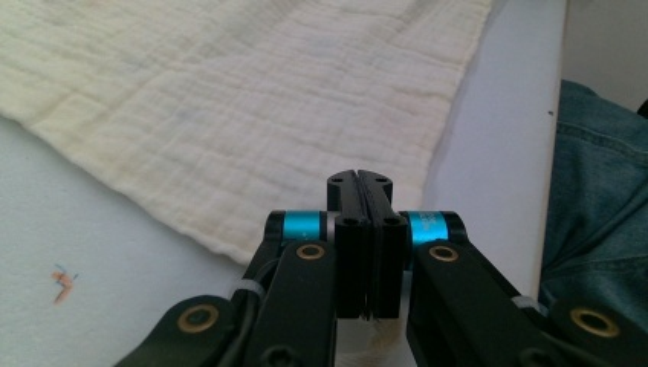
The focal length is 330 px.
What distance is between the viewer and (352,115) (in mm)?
161

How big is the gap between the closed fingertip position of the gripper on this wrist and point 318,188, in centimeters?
2.8

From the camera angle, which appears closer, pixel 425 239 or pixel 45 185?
pixel 425 239

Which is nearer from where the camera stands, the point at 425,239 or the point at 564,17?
the point at 425,239

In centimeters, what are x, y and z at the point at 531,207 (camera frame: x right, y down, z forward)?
(8.9, 1.0, 14.1)

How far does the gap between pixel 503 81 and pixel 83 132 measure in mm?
211

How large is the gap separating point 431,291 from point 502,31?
0.679 feet

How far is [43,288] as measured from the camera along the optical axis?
11.0cm

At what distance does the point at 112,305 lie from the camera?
0.109 metres

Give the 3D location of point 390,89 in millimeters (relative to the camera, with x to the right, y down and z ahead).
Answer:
(34, -49, 172)

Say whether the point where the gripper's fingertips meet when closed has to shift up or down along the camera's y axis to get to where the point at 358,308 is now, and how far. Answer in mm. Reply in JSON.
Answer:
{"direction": "down", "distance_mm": 23}

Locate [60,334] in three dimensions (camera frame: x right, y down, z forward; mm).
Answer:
(-83, 47, 103)

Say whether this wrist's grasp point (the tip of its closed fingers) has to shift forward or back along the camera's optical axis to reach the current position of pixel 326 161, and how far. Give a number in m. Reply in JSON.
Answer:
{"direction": "forward", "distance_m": 0.032}

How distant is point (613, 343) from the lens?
5.1 cm

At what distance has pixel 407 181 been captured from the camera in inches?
5.64

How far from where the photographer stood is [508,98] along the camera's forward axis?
0.577 feet

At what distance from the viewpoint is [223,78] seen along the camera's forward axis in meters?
0.168

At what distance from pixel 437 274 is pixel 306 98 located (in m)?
0.120

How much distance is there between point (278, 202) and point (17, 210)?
98mm

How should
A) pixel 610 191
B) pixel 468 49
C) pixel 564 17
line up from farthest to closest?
pixel 610 191, pixel 564 17, pixel 468 49

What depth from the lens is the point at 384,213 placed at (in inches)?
3.23

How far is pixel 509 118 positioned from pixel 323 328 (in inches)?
6.28

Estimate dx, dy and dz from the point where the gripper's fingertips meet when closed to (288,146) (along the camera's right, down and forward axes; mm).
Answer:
(-26, -24, 35)

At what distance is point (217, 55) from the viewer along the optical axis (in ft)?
0.579

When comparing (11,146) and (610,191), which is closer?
(11,146)

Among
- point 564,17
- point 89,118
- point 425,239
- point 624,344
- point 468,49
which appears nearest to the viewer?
point 624,344
